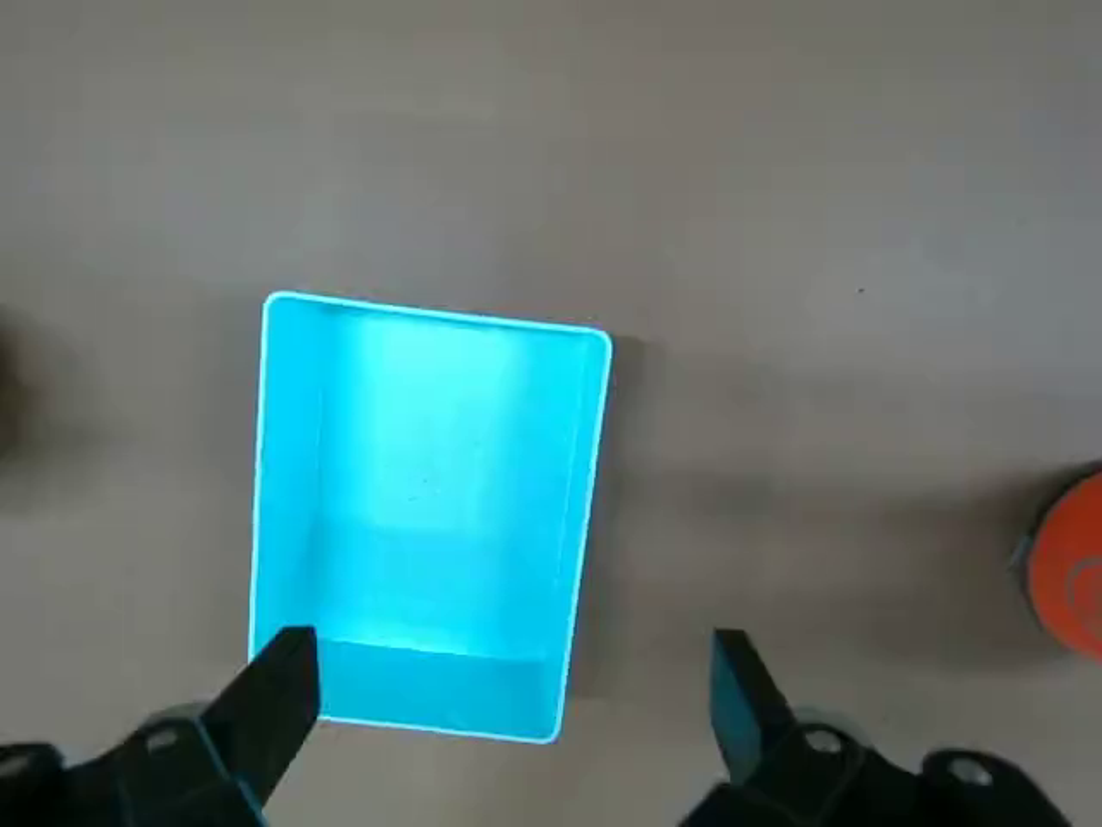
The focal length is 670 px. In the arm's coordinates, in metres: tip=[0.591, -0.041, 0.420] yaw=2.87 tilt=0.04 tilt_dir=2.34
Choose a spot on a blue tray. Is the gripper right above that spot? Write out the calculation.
Blue tray: pixel (429, 517)
Spot straight below the gripper: (537, 411)
Gap right in the image ≈ -0.095 m
Gap up in the image ≈ -0.094 m
Image right, in the arm's axes = (cos(yaw), sin(yaw)) = (cos(2.87), sin(2.87)) = (-0.963, 0.268)
Image up, in the arm's axes = (-sin(yaw), cos(yaw)) = (-0.268, -0.963)
Move = gap right · image right + gap up · image up = -0.095 · (-0.963, 0.268) + (-0.094) · (-0.268, -0.963) = (0.117, 0.065) m
Goal = tip + move = (0.591, -0.041) + (0.117, 0.065) = (0.708, 0.024) m
Length of the move = √(0.117² + 0.065²) = 0.134 m
Lined up (within 0.02 m)? 0.134 ≥ 0.02, so no
